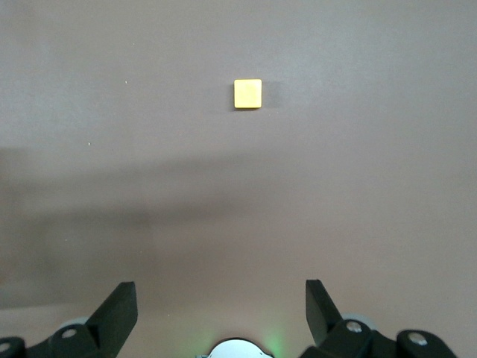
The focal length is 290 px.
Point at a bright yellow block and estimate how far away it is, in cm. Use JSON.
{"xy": [247, 89], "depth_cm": 53.3}
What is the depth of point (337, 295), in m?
0.670
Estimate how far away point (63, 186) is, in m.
0.637
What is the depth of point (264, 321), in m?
0.695
